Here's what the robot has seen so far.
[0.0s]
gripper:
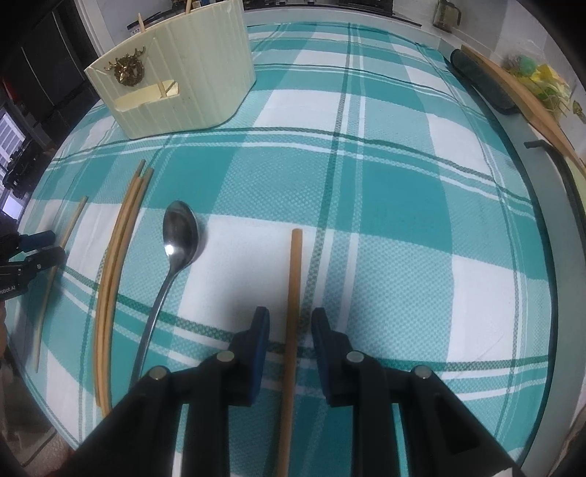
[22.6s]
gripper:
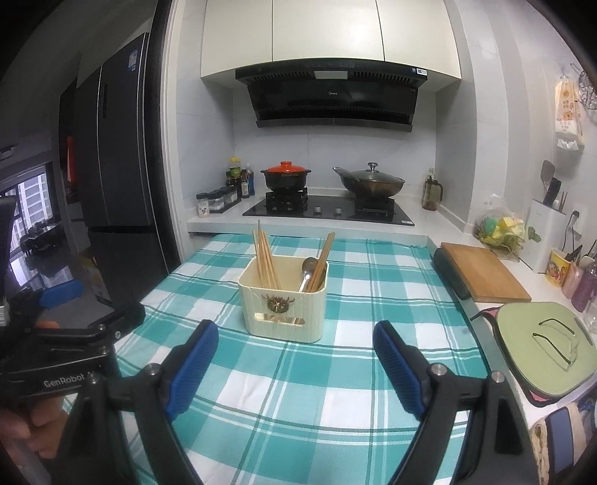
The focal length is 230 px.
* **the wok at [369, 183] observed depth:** 0.90 meters
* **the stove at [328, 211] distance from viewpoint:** 1.01 meters
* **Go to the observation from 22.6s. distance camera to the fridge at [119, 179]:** 0.87 meters
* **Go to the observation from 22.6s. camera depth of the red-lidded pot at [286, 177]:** 1.02 meters
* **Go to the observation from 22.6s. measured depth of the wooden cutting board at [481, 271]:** 0.48 meters
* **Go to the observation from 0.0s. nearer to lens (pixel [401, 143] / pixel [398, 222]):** pixel [398, 222]
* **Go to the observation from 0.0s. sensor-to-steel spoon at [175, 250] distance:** 0.13 meters
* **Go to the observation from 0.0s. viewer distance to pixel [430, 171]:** 0.16 meters
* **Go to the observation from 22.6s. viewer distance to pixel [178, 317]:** 0.49 meters
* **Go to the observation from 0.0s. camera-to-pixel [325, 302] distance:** 0.13 meters
